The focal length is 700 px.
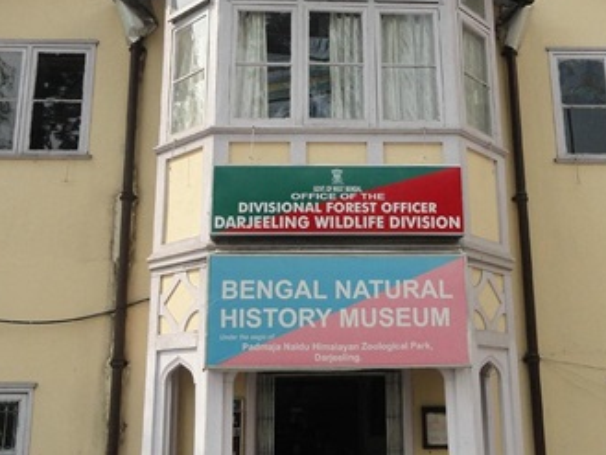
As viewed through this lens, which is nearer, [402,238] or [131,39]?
[402,238]

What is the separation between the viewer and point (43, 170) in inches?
321

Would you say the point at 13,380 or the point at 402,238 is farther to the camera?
the point at 13,380

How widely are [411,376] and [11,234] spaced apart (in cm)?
472

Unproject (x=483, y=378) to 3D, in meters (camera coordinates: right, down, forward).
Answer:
(1.87, 1.56, 7.17)

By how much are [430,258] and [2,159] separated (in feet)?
16.8

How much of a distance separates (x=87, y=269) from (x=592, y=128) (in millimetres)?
6279

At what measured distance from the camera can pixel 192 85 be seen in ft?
24.2

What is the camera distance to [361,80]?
707 cm

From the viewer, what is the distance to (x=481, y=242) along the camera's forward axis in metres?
6.77

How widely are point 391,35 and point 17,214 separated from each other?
462 centimetres

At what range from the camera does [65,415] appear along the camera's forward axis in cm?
758

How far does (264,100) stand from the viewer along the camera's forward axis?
7.03 m

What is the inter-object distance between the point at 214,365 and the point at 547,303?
4.04 m

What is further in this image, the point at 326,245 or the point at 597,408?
the point at 597,408

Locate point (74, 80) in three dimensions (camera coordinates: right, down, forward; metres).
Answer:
(-2.78, -1.80, 8.56)

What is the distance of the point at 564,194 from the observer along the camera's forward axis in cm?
821

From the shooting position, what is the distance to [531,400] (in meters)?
7.62

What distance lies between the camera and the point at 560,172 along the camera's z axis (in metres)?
8.27

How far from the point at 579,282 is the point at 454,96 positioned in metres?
2.80

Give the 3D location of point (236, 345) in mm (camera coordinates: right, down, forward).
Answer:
(-575, 1026, 6123)
